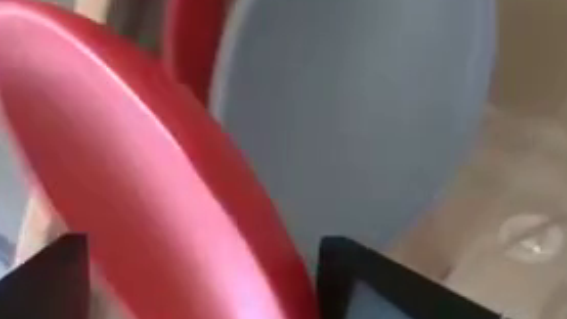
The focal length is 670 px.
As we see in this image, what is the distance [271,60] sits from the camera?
0.153 metres

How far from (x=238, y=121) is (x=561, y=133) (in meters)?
0.078

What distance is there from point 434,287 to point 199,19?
0.103 m

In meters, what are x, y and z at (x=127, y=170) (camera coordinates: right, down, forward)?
(-0.030, 0.002, 0.124)

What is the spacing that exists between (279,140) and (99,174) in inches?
1.78

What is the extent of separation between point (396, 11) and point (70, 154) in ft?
0.253

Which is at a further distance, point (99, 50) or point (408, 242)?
point (408, 242)

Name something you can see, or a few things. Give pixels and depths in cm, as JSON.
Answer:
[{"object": "red utensil", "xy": [140, 223], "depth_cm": 12.9}, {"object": "grey spoon", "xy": [365, 39], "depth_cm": 15.4}]

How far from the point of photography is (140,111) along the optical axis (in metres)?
0.101

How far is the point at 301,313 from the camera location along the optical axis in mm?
103

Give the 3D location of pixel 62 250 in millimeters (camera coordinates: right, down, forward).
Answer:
(-32, 13, 94)

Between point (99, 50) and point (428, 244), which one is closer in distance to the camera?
point (99, 50)

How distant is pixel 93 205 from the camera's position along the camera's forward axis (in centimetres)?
13.2

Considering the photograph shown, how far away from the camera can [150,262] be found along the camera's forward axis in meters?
0.131

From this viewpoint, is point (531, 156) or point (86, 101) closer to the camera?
point (86, 101)

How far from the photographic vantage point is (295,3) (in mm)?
152

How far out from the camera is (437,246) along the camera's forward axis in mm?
193

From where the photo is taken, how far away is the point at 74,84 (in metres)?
0.115
